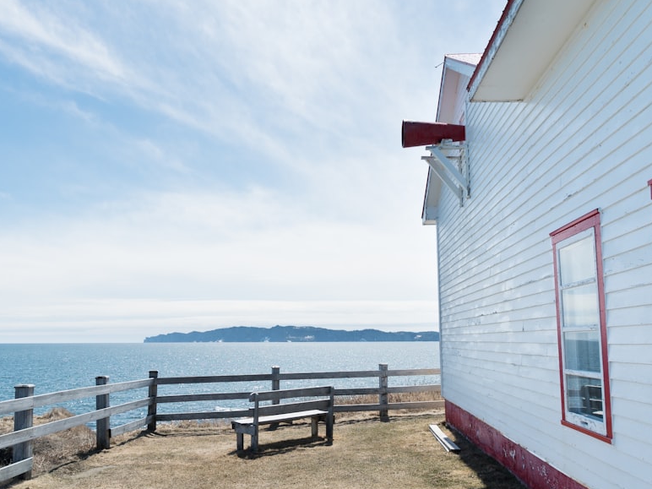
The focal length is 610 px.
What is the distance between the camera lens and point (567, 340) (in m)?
5.80

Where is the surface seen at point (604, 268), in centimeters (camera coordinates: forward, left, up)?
(497, -222, -19)

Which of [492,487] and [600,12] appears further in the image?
[492,487]

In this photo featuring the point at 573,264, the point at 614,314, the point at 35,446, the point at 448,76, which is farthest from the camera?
the point at 448,76

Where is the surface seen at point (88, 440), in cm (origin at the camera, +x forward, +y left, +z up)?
(993, 395, -326)

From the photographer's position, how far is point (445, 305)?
40.1ft

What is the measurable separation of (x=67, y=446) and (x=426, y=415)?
7.59 m

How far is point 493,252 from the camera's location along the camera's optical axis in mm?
8360

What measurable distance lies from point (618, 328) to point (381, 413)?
909cm

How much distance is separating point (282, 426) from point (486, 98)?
7782 millimetres

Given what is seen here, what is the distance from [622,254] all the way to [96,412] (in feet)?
25.0

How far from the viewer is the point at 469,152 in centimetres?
976

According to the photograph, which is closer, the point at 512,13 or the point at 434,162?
the point at 512,13

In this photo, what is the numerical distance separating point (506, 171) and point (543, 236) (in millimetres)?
1501

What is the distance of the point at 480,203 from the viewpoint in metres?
8.99

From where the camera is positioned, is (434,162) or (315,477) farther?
(434,162)

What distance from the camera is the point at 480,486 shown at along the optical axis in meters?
7.13

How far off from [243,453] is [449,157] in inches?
230

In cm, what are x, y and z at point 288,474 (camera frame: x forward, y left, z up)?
(808, 50, -307)

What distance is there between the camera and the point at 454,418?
36.7ft

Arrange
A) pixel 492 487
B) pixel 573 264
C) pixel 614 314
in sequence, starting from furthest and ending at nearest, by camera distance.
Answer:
1. pixel 492 487
2. pixel 573 264
3. pixel 614 314

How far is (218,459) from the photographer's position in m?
9.11

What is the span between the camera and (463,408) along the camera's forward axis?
34.2 feet
